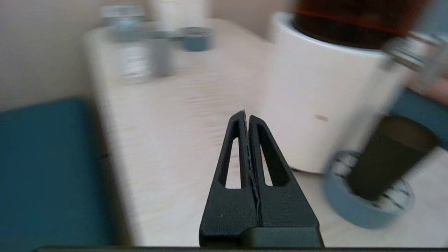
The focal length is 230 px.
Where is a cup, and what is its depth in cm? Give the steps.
Pixel: (385, 161)
Edge pixels: (349, 186), (419, 123)
Size in pixels = sqrt((419 - 349)**2 + (186 - 123)**2) = 94 px
Physical size ~ 13.5 cm
Distance = focal length * physical size / size in pixels = 230 * 13.5 / 94 = 33.0 cm
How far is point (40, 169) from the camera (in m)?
0.792
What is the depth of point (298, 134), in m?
0.400
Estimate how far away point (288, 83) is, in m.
0.378
